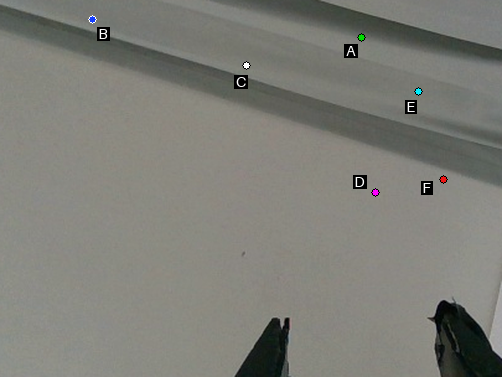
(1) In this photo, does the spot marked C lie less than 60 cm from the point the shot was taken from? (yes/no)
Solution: no
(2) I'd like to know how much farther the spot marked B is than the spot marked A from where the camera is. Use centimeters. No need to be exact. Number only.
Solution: 19
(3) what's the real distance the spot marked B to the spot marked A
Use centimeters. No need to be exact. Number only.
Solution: 44
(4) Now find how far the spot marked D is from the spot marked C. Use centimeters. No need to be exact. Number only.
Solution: 30
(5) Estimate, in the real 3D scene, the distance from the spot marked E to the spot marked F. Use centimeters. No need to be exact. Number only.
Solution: 17
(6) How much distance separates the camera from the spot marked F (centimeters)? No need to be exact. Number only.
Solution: 81
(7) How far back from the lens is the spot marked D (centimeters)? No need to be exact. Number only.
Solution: 81
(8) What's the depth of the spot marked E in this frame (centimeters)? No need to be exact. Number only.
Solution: 73
